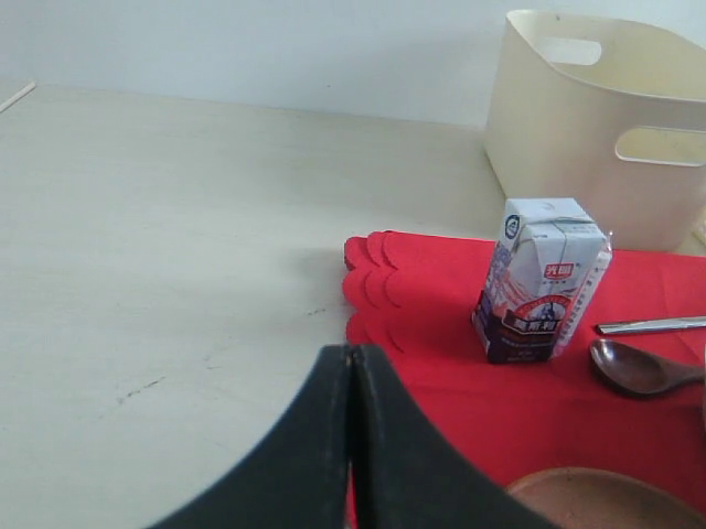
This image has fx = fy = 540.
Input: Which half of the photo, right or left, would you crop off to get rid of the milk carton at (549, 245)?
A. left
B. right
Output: B
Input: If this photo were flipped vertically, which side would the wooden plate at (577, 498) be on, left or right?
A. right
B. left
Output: A
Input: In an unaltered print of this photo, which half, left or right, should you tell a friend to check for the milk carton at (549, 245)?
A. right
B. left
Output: A
